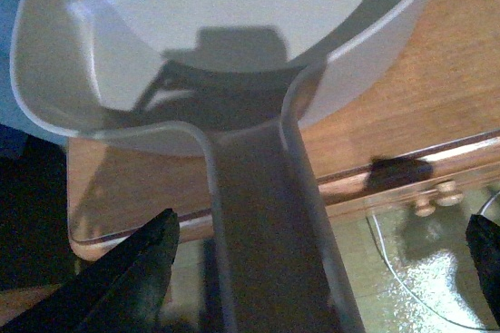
- Suppose you drive the end effector forward by 300 millimetres. Would you still come up short of the dustpan at (255,8)?
- no
- In gripper terms, how much left/right and up/down until the tool tip points at the dustpan at (255,8)?
- left 28 millimetres, up 36 millimetres
